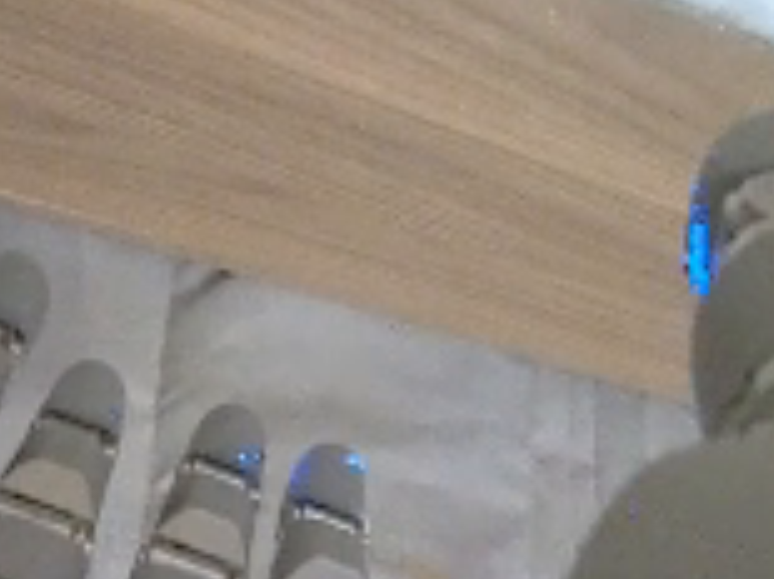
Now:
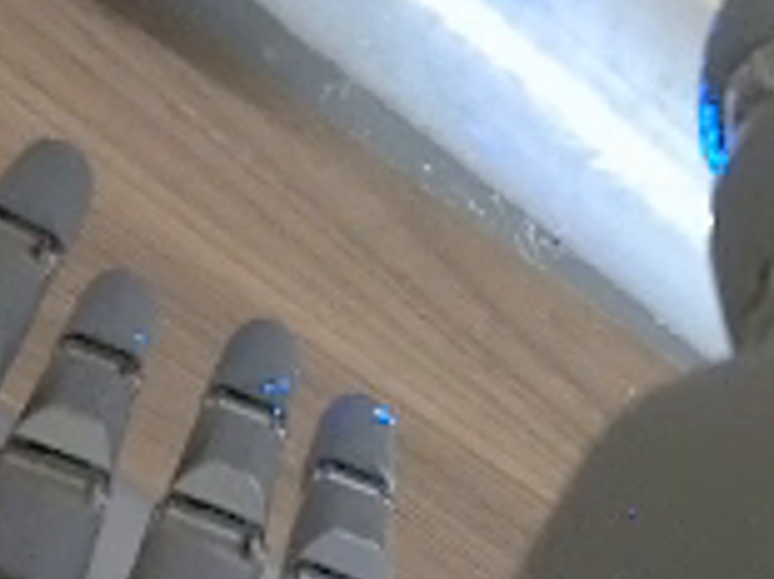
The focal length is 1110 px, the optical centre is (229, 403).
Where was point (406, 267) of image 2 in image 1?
out of view
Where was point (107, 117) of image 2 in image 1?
out of view
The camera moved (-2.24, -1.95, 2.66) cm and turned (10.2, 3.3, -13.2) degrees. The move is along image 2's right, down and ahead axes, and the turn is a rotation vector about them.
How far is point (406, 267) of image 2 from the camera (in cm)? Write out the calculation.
In image 1: out of view, so can't triangulate
Depth ≈ 28.7 cm
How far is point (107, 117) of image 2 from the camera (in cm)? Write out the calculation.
In image 1: out of view, so can't triangulate
Depth ≈ 27.7 cm
